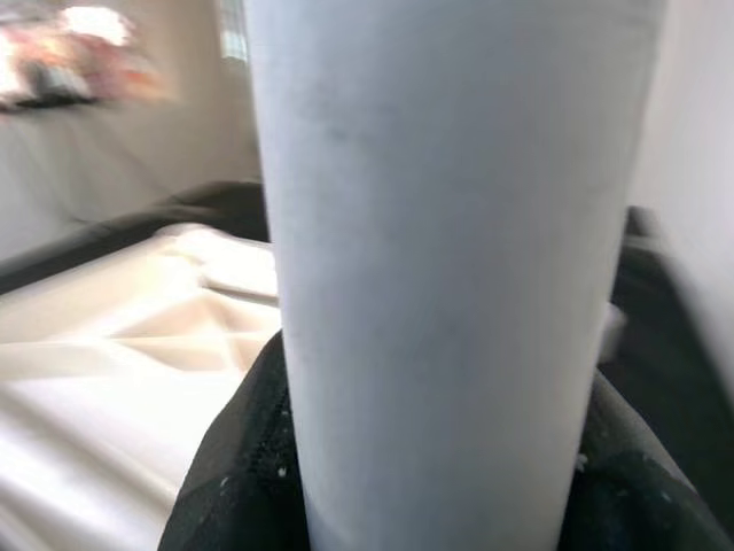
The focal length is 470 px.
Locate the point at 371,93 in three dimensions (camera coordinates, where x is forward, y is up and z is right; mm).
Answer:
(45, 17, 0)

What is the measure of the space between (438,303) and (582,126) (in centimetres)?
2.3

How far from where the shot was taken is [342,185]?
0.049 metres

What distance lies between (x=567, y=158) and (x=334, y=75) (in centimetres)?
2.5

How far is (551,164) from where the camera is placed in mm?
48

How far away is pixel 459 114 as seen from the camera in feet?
0.148

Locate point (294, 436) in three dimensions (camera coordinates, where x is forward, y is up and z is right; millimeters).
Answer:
(62, -22, -10)

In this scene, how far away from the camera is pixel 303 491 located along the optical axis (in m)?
0.061

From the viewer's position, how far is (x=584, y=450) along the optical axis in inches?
2.42

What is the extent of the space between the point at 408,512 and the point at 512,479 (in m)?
0.013

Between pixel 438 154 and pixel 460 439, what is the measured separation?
32 mm

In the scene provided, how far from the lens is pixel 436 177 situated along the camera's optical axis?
0.047 meters

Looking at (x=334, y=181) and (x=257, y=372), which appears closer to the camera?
(x=334, y=181)

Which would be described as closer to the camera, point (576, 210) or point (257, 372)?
point (576, 210)

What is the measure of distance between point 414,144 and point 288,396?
0.040 metres

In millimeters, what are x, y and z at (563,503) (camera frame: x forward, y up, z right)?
(60, -30, 25)

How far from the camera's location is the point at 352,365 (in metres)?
0.053

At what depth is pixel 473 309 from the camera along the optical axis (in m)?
0.051

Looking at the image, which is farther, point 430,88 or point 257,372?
point 257,372

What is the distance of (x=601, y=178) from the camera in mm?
50
